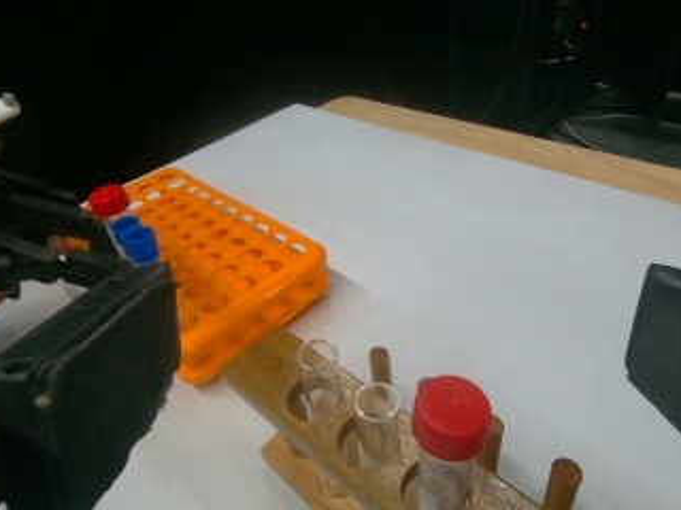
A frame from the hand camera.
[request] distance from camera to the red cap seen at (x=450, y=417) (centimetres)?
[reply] 12.0cm
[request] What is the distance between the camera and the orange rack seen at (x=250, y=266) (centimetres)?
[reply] 32.3cm
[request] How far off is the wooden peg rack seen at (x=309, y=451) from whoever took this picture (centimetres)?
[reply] 17.3cm
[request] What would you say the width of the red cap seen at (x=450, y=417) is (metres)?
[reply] 0.020m
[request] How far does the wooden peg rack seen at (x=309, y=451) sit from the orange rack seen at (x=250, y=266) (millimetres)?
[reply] 173mm
